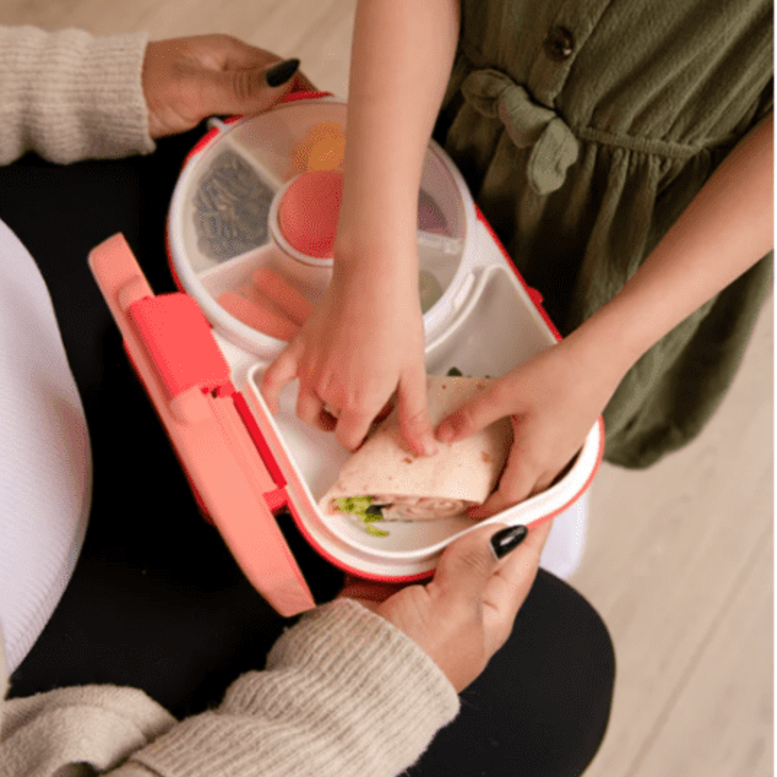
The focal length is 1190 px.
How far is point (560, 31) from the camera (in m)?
0.577
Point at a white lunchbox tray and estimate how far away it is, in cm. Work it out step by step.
Position in the image: (238, 353)
Opposite edges: (177, 188), (446, 544)
Span in pixels = √((446 - 177)² + (544 - 188)²) = 446 px
True span ≈ 22.5 cm
Depth = focal length × true span / span in pixels = 1190 × 22.5 / 446 = 60.0 cm
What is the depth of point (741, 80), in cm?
56.4
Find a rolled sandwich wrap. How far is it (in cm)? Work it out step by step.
Position in the image: (423, 473)
Opposite edges: (324, 512), (510, 423)
Span in pixels = √((510 - 324)² + (512 - 423)²) = 206 px
True span ≈ 10.3 cm
Depth = focal length × true span / span in pixels = 1190 × 10.3 / 206 = 59.5 cm
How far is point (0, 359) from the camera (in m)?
0.588
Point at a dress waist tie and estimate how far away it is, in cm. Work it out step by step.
Position in the image: (524, 126)
Opposite edges: (475, 71), (566, 171)
Span in pixels = √((566 - 475)² + (171 - 71)²) = 135 px
True span ≈ 7.0 cm
Depth = focal length × true span / span in pixels = 1190 × 7.0 / 135 = 61.7 cm
